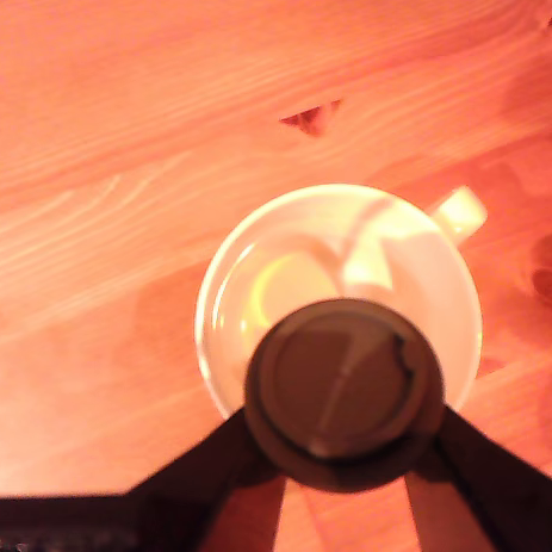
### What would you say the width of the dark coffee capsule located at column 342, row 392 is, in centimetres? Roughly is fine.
about 3 cm

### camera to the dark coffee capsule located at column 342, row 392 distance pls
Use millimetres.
about 94 mm

